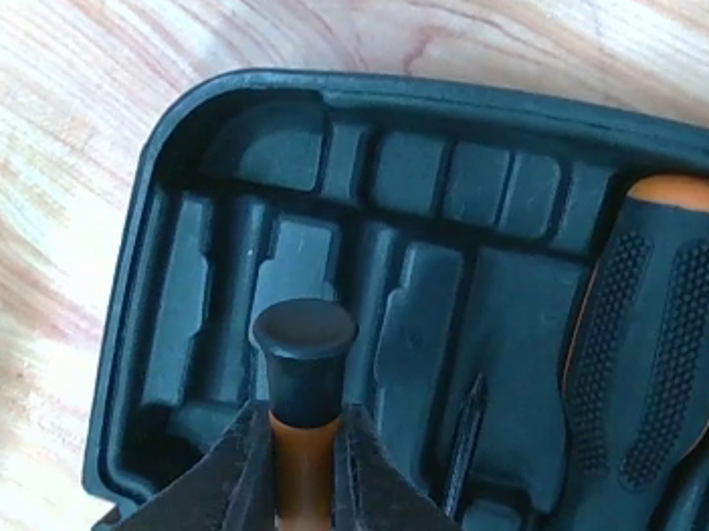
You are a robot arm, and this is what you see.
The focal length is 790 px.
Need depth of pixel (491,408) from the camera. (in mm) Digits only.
172
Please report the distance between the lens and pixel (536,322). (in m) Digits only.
0.172
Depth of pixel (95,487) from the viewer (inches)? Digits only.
7.3
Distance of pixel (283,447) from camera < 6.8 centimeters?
nope
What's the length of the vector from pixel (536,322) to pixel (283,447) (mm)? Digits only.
71
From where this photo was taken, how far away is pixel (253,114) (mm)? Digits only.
174
